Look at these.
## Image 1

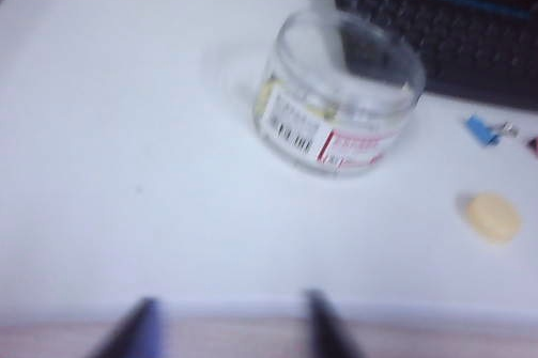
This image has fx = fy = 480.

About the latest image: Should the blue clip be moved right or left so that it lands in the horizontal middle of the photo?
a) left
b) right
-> a) left
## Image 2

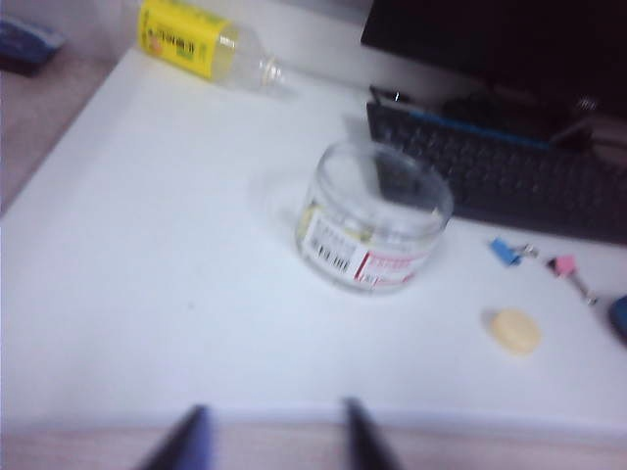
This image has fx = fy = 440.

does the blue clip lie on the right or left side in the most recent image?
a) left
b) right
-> b) right
